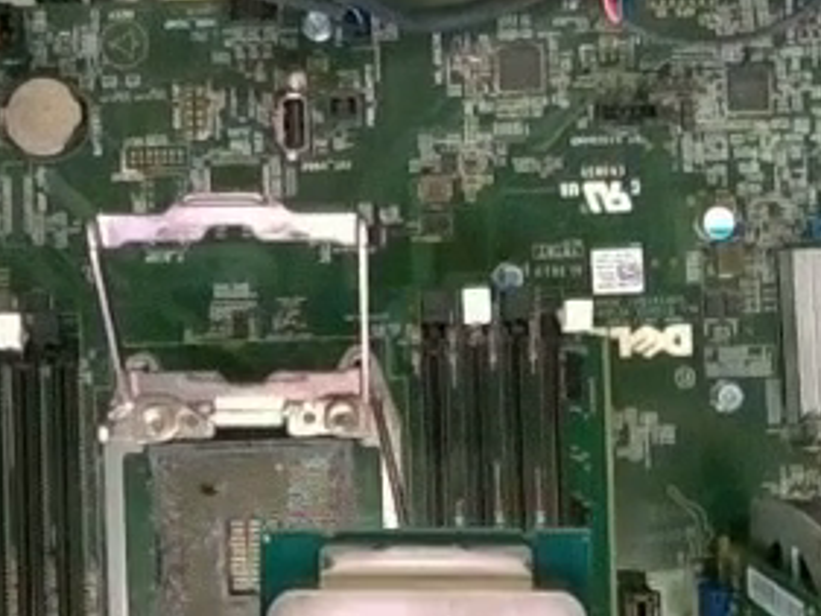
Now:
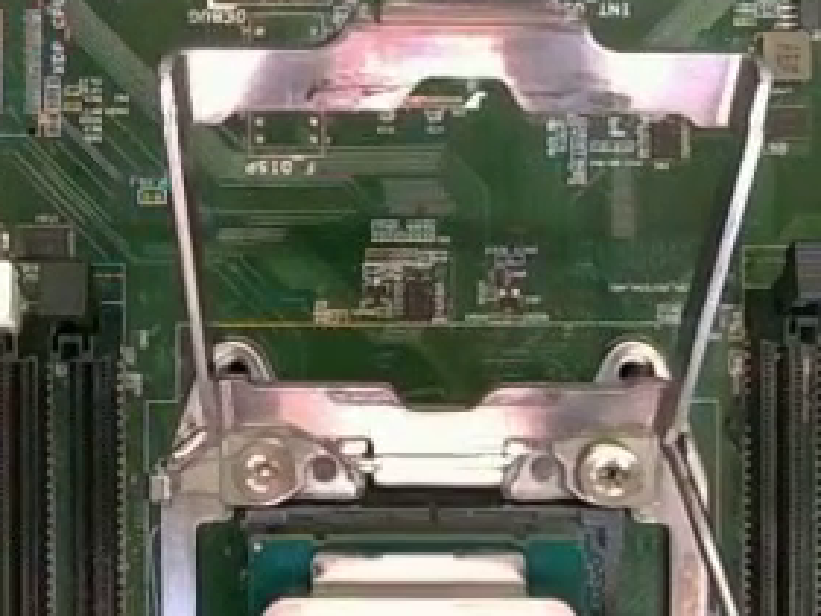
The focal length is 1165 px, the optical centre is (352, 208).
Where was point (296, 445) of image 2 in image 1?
[174, 407]
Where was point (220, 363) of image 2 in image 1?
[132, 366]
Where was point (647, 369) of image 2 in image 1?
[366, 361]
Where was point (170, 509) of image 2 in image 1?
[109, 446]
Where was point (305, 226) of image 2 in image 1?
[178, 289]
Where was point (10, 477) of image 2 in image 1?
[21, 431]
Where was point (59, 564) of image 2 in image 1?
[49, 479]
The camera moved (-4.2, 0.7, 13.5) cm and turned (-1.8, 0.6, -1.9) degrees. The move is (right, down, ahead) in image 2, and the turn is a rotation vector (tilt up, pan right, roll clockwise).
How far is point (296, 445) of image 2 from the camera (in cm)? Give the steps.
In image 1: (174, 407)
Lens distortion: small
Corrected for the turn = (174, 407) rotated by (1.8, -0.6, 1.9) degrees = (156, 364)
Parallax in x = 156 - 296 = -140 px
Pixels from centre = 156 - 352 = -196 px
Depth = (focal length · move right - pixels from centre · move ahead) / parallax = (1165 · (-4.2) - (-196) · 13.5) / (-140) = (-4893 - (-2646)) / (-140) = -2247 / (-140) = 16.1 cm
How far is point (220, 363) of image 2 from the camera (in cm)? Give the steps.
In image 1: (132, 366)
Lens distortion: small
Corrected for the turn = (132, 366) rotated by (1.8, -0.6, 1.9) degrees = (116, 322)
Parallax in x = 116 - 220 = -104 px
Pixels from centre = 116 - 352 = -236 px
Depth = (focal length · move right - pixels from centre · move ahead) / parallax = (1165 · (-4.2) - (-236) · 13.5) / (-104) = (-4893 - (-3186)) / (-104) = -1707 / (-104) = 16.4 cm
